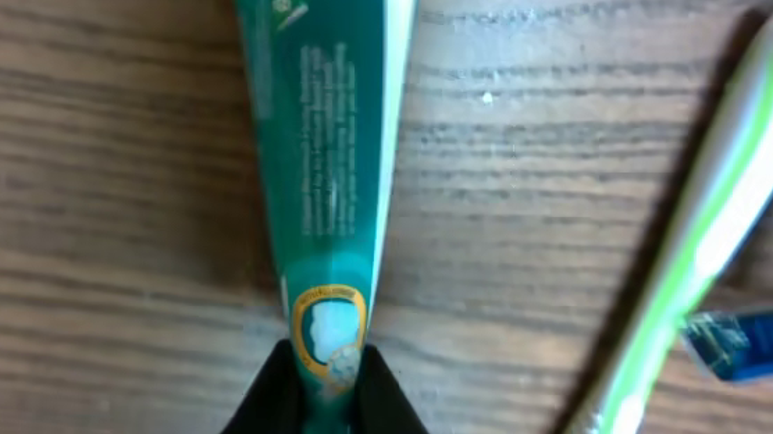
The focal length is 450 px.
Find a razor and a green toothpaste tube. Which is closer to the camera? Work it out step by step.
Razor: at (736, 342), depth ≈ 9.4 cm
Green toothpaste tube: at (326, 131), depth ≈ 7.4 cm
Depths: 7.4 < 9.4
Closer: green toothpaste tube
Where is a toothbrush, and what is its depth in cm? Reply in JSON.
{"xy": [694, 256], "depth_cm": 9.5}
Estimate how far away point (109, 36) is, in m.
0.092
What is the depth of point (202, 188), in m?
0.099
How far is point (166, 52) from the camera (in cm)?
9.2
